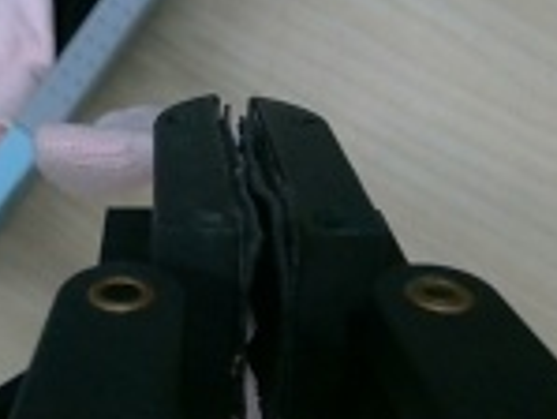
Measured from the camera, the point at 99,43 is 0.214 meters away.
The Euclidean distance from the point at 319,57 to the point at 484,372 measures 0.251 meters.
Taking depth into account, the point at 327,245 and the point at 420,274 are 0.009 meters apart.
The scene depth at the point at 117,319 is 0.069 meters.
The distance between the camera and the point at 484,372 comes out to 0.066 meters.
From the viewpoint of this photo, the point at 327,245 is 0.079 meters away.
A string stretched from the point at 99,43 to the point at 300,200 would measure 0.146 meters.
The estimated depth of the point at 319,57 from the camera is 0.307 meters.
